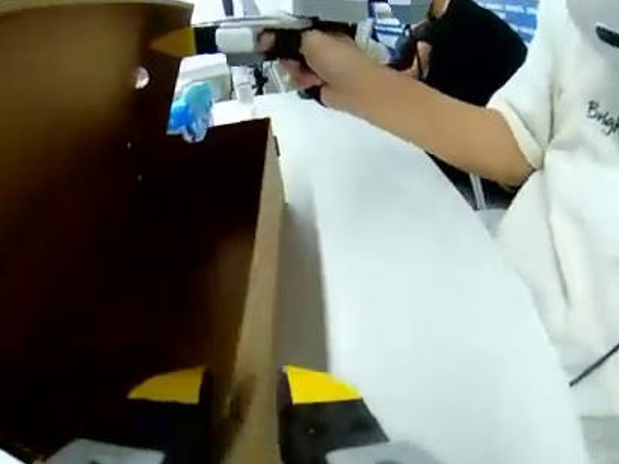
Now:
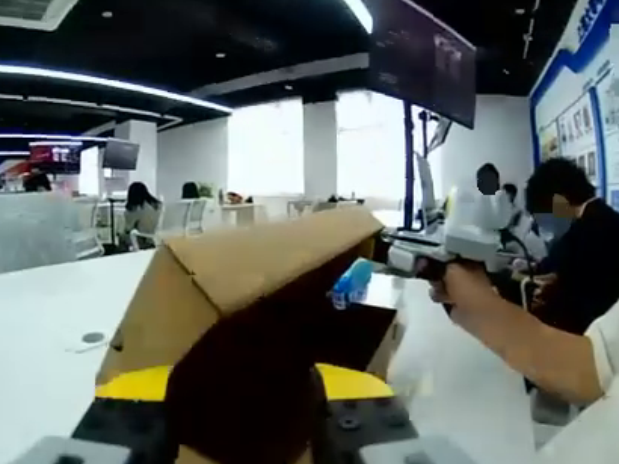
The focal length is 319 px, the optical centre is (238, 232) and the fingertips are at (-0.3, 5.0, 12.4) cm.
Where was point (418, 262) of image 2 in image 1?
[262, 38]
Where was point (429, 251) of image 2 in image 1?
[273, 22]
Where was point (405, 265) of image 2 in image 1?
[243, 45]
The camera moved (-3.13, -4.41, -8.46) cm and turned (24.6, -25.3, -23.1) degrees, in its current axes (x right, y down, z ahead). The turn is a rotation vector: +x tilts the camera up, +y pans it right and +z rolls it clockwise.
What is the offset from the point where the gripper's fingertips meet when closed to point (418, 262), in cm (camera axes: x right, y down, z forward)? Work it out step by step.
Match in image 1: (262, 38)
Lens distortion: too large to triangulate
Depth ≈ 30.0 cm
Right of the camera ≈ 19.2 cm
Down from the camera ≈ 3.2 cm
From the fingertips = (right, down, depth) − fingertips = (19.2, 3.2, 30.0) − (-0.3, 5.0, 12.4) = (19.5, -1.8, 17.6) cm
Between the fingers? no
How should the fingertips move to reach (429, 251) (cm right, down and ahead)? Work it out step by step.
Match in image 1: (273, 22)
Lens distortion: too large to triangulate
Depth ≈ 29.5 cm
Right of the camera ≈ 20.3 cm
Down from the camera ≈ 2.1 cm
From the fingertips = (right, down, depth) − fingertips = (20.3, 2.1, 29.5) − (-0.3, 5.0, 12.4) = (20.6, -2.9, 17.1) cm
Between the fingers? no
